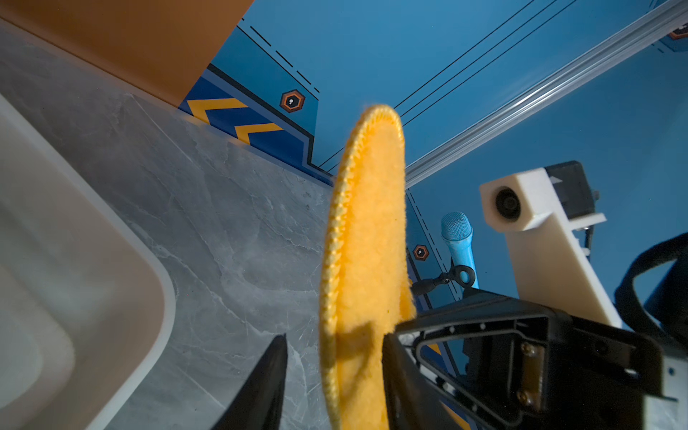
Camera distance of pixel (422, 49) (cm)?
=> Approx. 42.5 cm.
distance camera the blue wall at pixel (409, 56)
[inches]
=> Approx. 16.8 in.
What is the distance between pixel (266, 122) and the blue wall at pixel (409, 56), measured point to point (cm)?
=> Approx. 28.3 cm.
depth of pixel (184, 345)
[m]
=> Approx. 0.232 m.
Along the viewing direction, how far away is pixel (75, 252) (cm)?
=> Approx. 18.3 cm.
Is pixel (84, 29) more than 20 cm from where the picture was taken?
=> Yes.
